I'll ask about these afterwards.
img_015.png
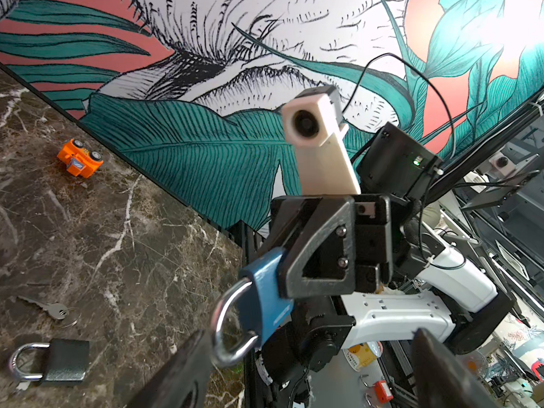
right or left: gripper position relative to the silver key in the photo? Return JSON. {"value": "right"}
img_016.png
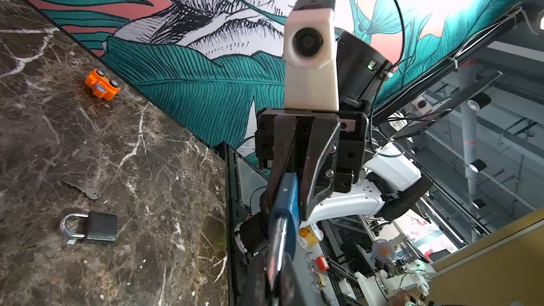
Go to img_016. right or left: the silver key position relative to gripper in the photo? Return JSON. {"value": "left"}
